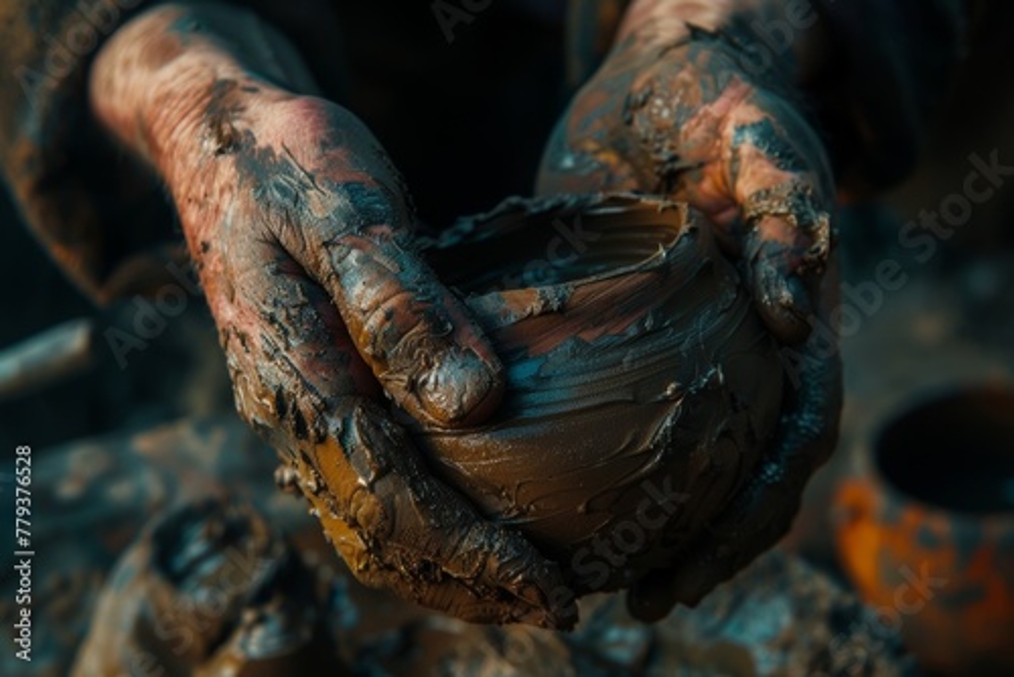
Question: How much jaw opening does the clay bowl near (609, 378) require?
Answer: Something like 11.0 centimetres.

